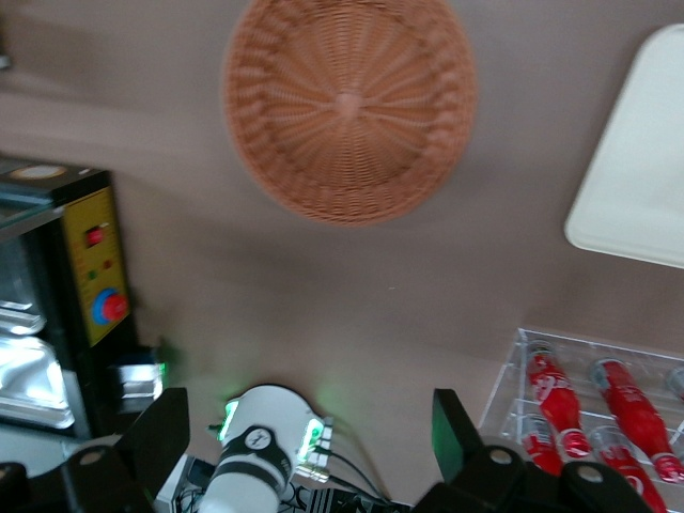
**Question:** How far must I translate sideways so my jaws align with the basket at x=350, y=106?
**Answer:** Maybe 2.1 centimeters to the right.

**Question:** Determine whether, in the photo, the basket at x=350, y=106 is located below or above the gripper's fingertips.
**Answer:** In the photo, the basket at x=350, y=106 is above the gripper's fingertips.

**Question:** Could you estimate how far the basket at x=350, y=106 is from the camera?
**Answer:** 51.9 centimeters or so.

